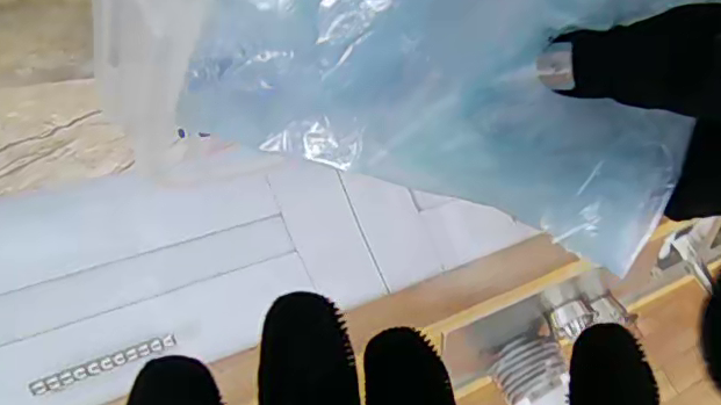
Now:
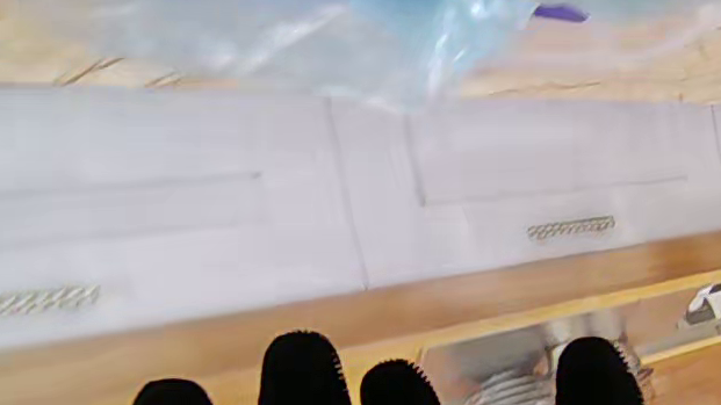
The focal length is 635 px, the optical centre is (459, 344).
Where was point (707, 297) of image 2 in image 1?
[673, 244]
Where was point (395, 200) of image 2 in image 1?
[396, 211]
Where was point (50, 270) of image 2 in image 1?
[134, 327]
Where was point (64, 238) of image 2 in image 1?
[140, 298]
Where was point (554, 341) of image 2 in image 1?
[550, 307]
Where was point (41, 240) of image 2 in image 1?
[122, 303]
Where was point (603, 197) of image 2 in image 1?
hidden
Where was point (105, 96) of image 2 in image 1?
[149, 174]
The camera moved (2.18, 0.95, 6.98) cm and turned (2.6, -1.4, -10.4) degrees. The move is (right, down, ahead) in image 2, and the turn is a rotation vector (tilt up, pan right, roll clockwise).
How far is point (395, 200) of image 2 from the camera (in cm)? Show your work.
Match in image 1: (396, 211)
Lens distortion: small
With the camera's turn undone = (396, 211) rotated by (-2.6, 1.4, 10.4) degrees = (434, 233)
Disparity in x = 434 − 395 = 39 px
Pixels from centre = 434 − 459 = -25 px
Depth = (focal length × move right − pixels from centre × move ahead) / disparity = (635 × 2.18 − (-25) × 6.98) / 39 = (1384.3 − (-174.5)) / 39 = 1558.8 / 39 = 40.0 cm
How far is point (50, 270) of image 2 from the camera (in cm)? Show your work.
Match in image 1: (134, 327)
Lens distortion: small
With the camera's turn undone = (134, 327) rotated by (-2.6, 1.4, 10.4) degrees = (160, 300)
Disparity in x = 160 − 50 = 110 px
Pixels from centre = 160 − 459 = -299 px
Depth = (focal length × move right − pixels from centre × move ahead) / disparity = (635 × 2.18 − (-299) × 6.98) / 110 = (1384.3 − (-2087.02)) / 110 = 3471.32 / 110 = 31.6 cm
